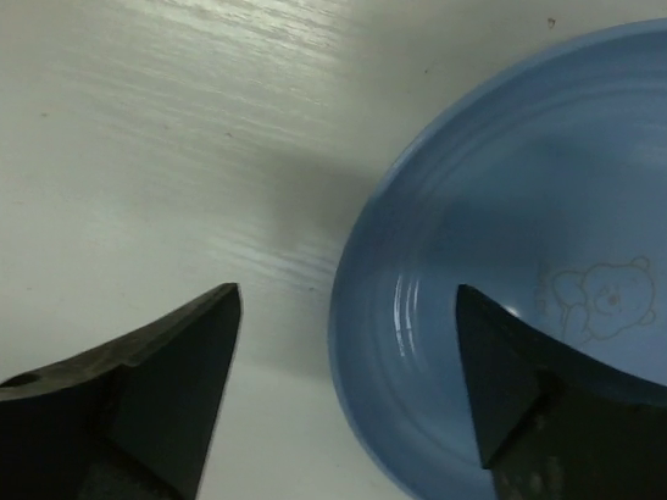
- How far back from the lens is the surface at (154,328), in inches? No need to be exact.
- It's roughly 4 inches from the lens.
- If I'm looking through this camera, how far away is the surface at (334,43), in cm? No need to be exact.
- Looks like 15 centimeters.
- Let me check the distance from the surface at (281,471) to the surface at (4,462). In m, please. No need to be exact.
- I'd say 0.18 meters.
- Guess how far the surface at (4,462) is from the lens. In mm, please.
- 58 millimeters or so.
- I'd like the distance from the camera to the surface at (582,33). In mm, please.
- 143 millimeters, roughly.
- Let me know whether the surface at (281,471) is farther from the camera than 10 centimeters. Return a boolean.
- True
